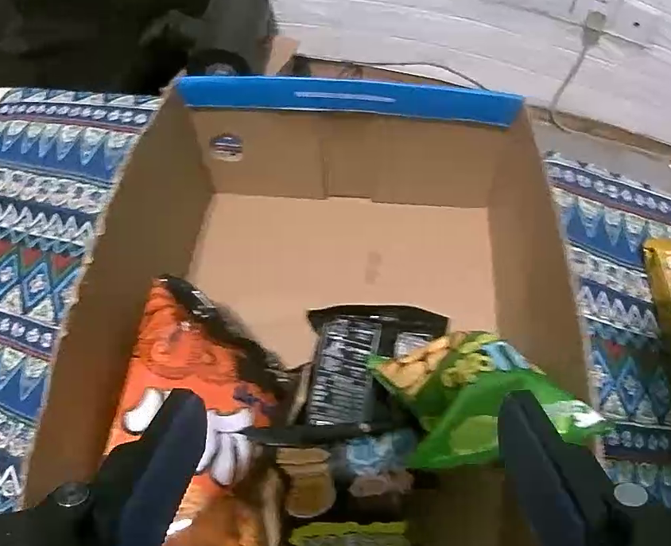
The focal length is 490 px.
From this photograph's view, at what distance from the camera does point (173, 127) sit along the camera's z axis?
0.292 m

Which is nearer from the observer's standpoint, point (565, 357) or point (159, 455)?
point (159, 455)

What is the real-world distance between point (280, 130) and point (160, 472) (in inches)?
10.45

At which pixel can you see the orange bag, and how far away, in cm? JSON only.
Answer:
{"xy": [192, 366], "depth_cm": 23.1}

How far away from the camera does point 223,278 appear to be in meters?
0.338

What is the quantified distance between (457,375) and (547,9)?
2.667 feet

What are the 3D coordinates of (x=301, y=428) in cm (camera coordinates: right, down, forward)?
(-1.6, 7.2, 21.9)

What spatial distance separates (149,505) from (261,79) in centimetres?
25.9

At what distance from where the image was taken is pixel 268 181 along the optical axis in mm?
360

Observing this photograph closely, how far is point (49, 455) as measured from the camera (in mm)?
170

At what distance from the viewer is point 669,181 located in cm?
88.6

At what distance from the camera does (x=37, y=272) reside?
34.0 cm

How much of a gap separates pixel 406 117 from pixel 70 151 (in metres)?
0.291

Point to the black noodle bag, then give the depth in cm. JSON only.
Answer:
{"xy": [352, 540], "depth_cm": 21.0}

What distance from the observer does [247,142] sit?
32.9 cm

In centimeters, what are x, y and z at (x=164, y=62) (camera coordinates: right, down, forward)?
(-29.3, -35.7, 74.4)

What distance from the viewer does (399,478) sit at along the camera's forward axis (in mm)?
223

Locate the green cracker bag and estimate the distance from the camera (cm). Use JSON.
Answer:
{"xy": [472, 398], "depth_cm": 17.6}

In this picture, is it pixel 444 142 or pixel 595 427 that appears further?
pixel 444 142

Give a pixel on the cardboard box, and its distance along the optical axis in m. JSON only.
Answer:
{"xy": [162, 239], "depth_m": 0.292}

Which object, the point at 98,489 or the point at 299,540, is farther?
the point at 299,540
